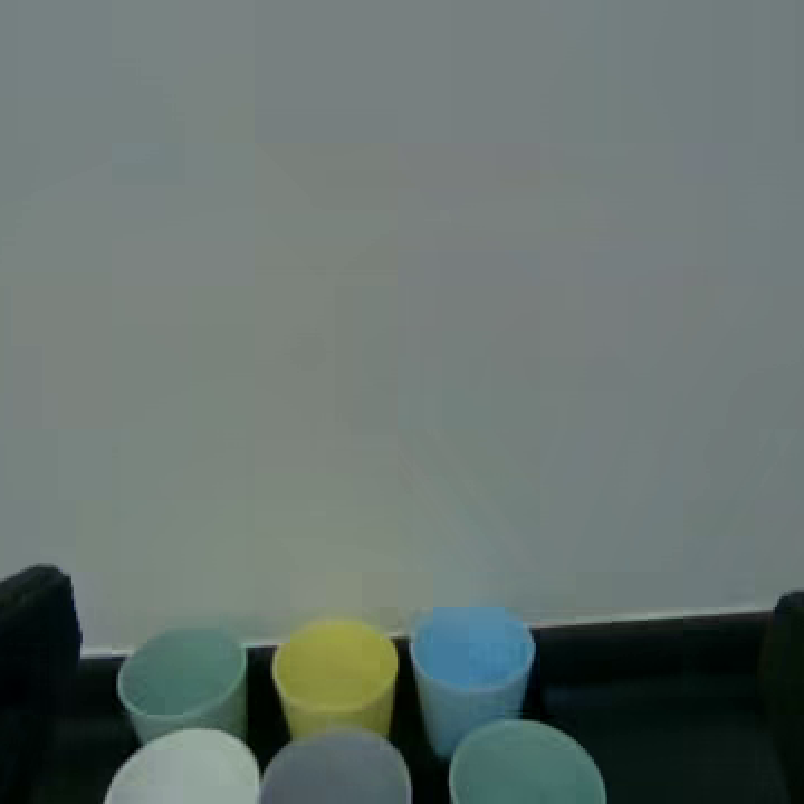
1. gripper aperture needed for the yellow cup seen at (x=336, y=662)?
7.0 centimetres
